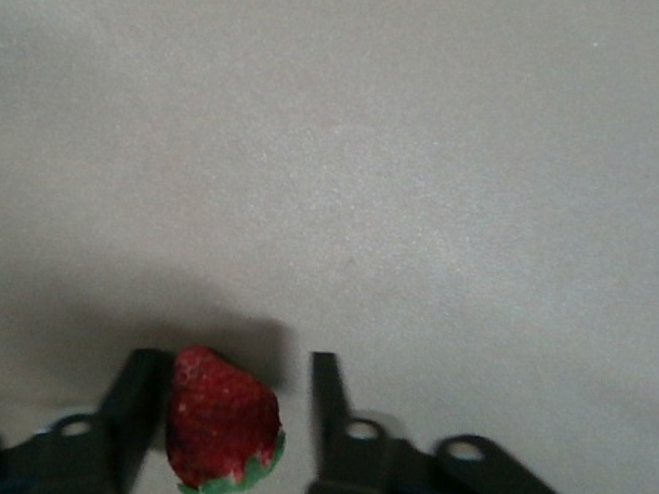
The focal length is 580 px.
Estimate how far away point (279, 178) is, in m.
0.160
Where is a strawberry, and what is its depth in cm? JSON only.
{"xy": [224, 429], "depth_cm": 13.9}
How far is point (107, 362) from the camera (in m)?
0.153
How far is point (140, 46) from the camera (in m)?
0.147
